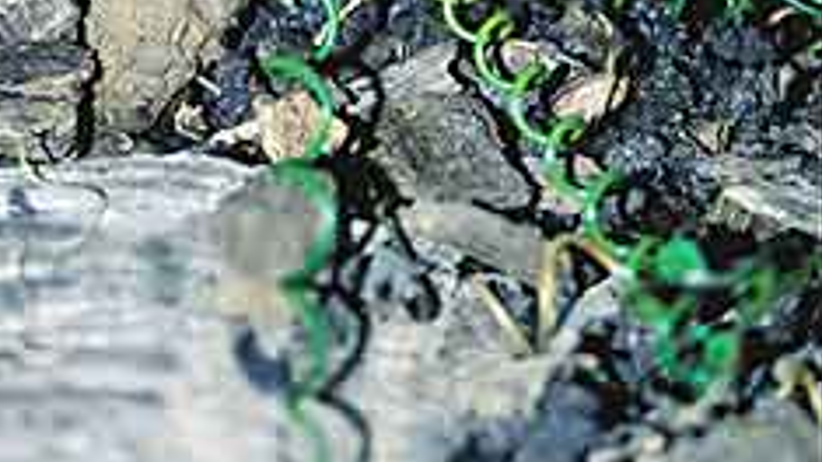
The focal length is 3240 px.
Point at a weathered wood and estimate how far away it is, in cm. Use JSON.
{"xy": [71, 369], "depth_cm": 54.4}
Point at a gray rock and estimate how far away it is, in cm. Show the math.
Position in the image: (442, 138)
Edge pixels: (390, 68), (498, 208)
Size in the image = √((498 − 390)² + (208 − 68)²) = 177 px
Physical size ≈ 3.4 cm
Distance = focal length × physical size ÷ size in the image = 3240 × 3.4 ÷ 177 = 62.2 cm
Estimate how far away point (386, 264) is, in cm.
57.0
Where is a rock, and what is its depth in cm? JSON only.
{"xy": [435, 390], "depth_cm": 54.8}
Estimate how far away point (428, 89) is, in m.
0.63
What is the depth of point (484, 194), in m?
0.60
